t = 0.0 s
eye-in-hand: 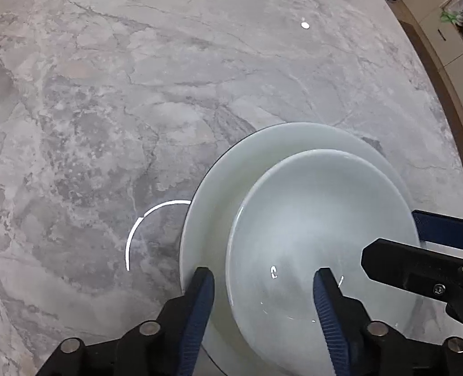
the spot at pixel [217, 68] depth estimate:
23.9 cm
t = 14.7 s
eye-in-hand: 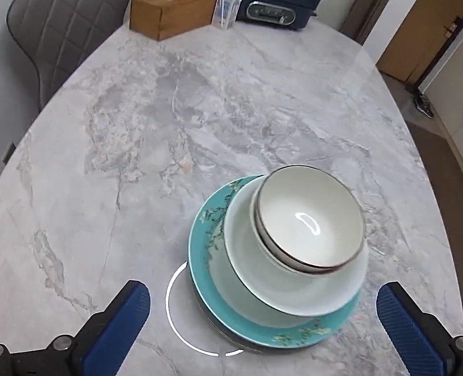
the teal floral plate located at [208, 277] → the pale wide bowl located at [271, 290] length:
6.5 cm
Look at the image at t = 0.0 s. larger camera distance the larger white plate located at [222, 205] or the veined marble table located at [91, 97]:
The veined marble table
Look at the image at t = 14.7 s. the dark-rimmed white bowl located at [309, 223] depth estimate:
25.8 cm
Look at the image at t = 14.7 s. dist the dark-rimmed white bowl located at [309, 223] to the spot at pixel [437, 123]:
327.2 cm
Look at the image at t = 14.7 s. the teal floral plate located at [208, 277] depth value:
26.1 cm
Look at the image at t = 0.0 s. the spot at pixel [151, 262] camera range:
18.3 cm
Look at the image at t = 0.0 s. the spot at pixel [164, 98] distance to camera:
21.9 cm
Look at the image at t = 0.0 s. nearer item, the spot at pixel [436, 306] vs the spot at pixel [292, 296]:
The spot at pixel [292, 296]
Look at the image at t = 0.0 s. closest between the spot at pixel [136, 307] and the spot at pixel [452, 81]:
The spot at pixel [136, 307]
